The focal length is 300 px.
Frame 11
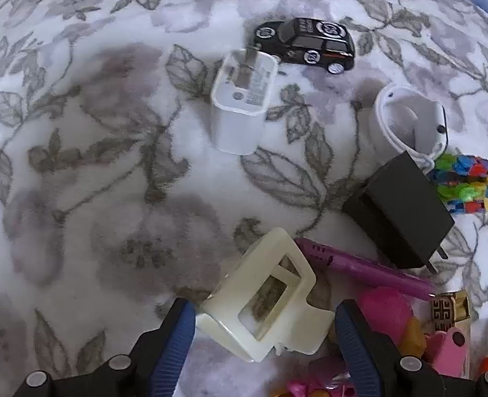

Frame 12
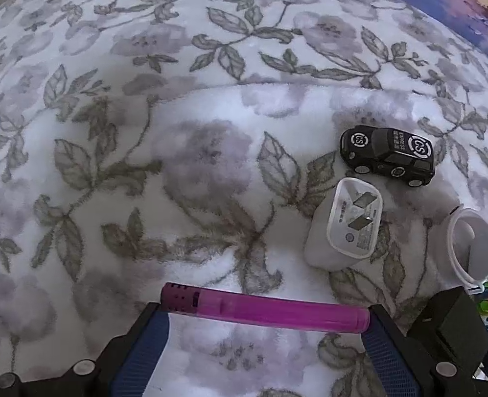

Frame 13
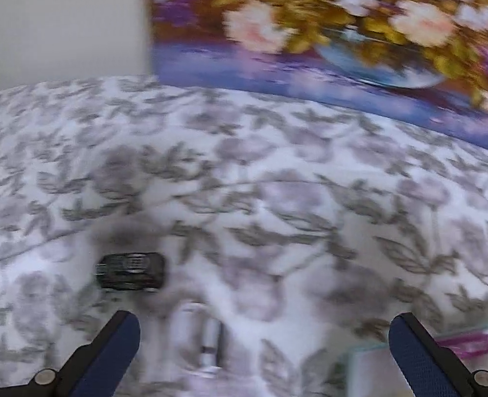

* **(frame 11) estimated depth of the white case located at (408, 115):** 182 millimetres
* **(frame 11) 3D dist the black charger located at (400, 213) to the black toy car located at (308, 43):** 120 millimetres
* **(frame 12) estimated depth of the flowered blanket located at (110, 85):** 215 millimetres
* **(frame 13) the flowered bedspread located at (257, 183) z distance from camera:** 294 millimetres
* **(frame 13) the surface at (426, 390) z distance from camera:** 66 millimetres
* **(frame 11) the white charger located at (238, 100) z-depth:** 132 millimetres
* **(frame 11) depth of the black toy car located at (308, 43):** 173 millimetres
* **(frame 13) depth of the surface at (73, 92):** 447 millimetres
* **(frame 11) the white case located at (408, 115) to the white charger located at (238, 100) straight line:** 127 millimetres
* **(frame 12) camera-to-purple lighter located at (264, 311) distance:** 101 millimetres
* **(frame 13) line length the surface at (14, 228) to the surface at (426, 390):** 413 millimetres
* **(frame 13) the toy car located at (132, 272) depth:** 234 millimetres
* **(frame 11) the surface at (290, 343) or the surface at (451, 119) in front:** the surface at (290, 343)
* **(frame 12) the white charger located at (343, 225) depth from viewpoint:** 140 millimetres
